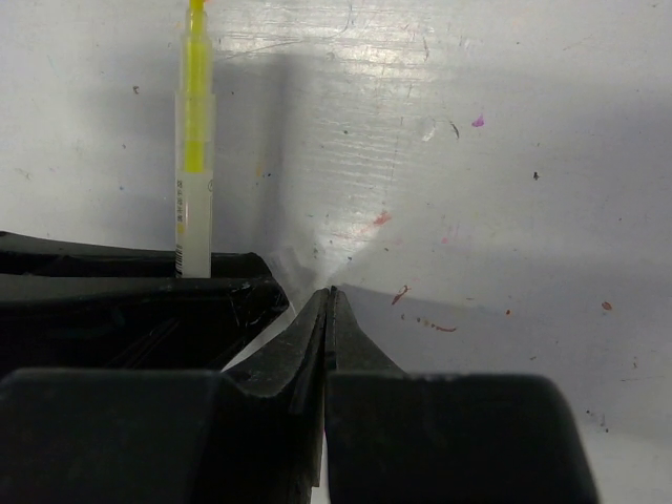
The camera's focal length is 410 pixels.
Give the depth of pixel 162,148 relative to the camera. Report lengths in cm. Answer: approx. 15.7cm
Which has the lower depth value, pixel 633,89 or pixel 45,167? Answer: pixel 633,89
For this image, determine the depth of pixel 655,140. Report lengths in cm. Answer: approx. 10.7cm
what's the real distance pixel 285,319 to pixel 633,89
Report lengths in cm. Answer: approx. 13.2cm
